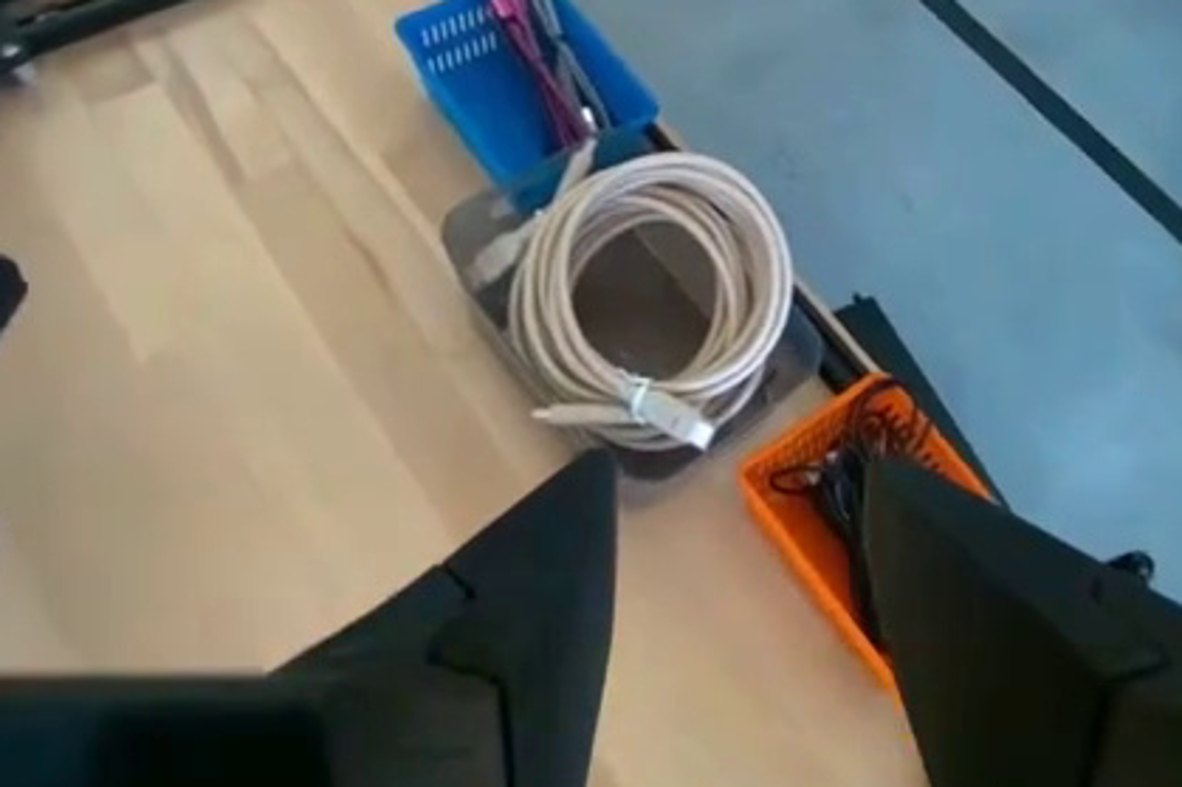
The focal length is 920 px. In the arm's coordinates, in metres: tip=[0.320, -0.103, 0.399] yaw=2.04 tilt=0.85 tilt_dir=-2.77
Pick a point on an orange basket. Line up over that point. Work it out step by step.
Orange basket: pixel (785, 511)
Going straight down, the gripper lands at: (596, 737)
Gap right in the image ≈ 0.104 m
Gap up in the image ≈ 0.120 m
Image right, in the arm's axes = (cos(yaw), sin(yaw)) = (cos(2.04), sin(2.04)) = (-0.452, 0.892)
Image up, in the arm's axes = (-sin(yaw), cos(yaw)) = (-0.892, -0.452)
Move = gap right × image right + gap up × image up = 0.104 × (-0.452, 0.892) + 0.120 × (-0.892, -0.452) = (-0.154, 0.039) m
Goal = tip + move = (0.320, -0.103) + (-0.154, 0.039) = (0.166, -0.064) m
Distance to move = √((-0.154)² + 0.039²) = 0.159 m
Lined up to begin with (within 0.02 m)? 0.159 ≥ 0.02, so no
